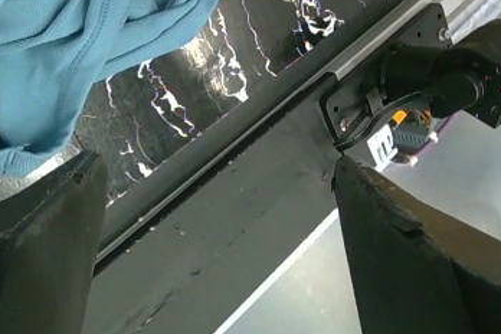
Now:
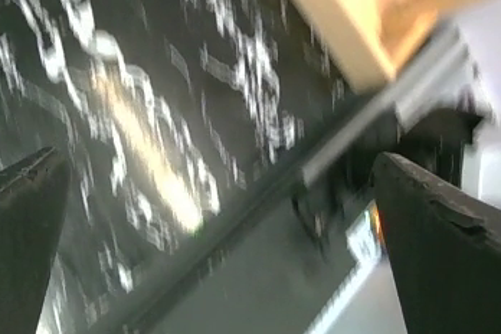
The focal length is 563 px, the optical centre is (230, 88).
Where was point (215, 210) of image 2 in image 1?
[241, 98]
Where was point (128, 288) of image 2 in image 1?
[146, 175]
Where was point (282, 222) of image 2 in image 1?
[308, 116]
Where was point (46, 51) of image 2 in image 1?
out of view
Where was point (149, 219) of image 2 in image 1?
[173, 106]
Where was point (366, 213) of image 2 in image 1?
[391, 113]
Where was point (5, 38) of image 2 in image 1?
out of view
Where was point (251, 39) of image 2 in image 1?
out of view
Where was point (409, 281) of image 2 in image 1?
on the gripper
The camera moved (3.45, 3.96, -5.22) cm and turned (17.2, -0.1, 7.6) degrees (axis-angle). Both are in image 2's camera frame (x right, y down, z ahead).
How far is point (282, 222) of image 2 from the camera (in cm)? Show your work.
In image 1: (308, 116)
Lens distortion: small
Without the rotation = (308, 116) rotated by (-17.2, 0.1, -7.6) degrees = (329, 281)
Parallax in y = 281 - 222 = 59 px
Pixels from centre = 281 - 88 = 193 px
Depth = (focal length * move down - pixels from centre * move ahead) / parallax = (563 * 3.96 - 193 * (-5.22)) / 59 = (2229.48 - (-1007.46)) / 59 = 3236.94 / 59 = 54.9 cm
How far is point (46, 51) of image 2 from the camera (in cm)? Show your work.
In image 1: out of view, so can't triangulate
Estimated depth ~ 44.9 cm
